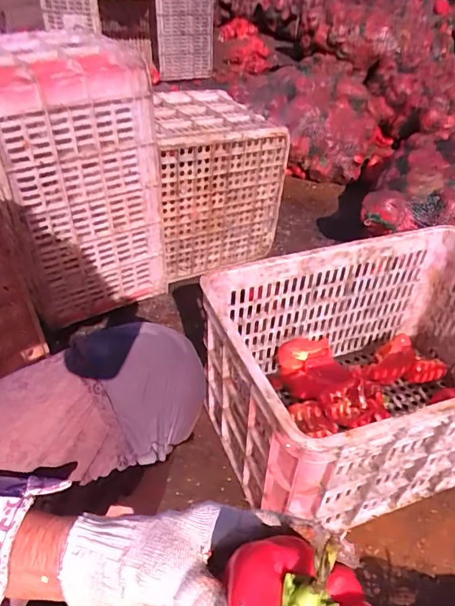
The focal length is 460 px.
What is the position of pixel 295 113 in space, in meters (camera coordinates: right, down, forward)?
(0.213, -0.580, 1.515)

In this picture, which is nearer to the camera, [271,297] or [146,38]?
[271,297]

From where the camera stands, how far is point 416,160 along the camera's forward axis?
4.325ft

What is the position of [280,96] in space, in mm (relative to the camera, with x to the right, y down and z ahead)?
(171, -650, 1562)

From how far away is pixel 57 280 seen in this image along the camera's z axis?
0.940 m

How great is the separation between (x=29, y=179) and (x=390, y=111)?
1.549 m

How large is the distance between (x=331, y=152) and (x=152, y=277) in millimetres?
809

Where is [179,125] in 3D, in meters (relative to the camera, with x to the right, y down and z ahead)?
(-0.100, -0.368, 1.025)

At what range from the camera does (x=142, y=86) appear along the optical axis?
2.715 ft

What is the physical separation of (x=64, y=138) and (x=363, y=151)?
1.017 meters

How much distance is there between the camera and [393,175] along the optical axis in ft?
4.392

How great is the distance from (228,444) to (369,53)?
1.801 meters

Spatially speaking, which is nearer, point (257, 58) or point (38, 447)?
point (38, 447)

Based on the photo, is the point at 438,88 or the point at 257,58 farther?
the point at 257,58

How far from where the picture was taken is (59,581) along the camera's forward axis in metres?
0.261

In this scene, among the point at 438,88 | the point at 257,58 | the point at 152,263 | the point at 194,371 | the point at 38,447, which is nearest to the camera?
the point at 38,447

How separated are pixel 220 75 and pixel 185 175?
1.544m

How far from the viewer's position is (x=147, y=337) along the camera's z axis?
1.229ft

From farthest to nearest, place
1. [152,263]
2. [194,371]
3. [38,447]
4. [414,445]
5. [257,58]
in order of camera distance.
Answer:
1. [257,58]
2. [152,263]
3. [414,445]
4. [194,371]
5. [38,447]

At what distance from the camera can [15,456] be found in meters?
0.325

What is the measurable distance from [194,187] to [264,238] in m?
0.281

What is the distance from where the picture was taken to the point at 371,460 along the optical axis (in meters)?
0.564

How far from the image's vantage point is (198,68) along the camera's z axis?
2.380 metres
